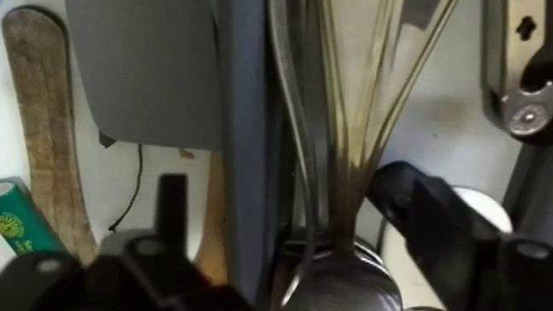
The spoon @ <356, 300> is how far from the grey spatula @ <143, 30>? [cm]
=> Somewhere around 13.9 cm.
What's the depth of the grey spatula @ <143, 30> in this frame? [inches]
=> Roughly 8.7 in from the viewpoint.
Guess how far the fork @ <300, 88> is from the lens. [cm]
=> Approximately 22.8 cm.
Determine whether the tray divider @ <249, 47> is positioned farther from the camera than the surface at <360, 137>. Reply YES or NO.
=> NO.
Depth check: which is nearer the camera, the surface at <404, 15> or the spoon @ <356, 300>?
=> Looks like the surface at <404, 15>.
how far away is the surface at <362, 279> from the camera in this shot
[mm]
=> Looks like 269 mm.
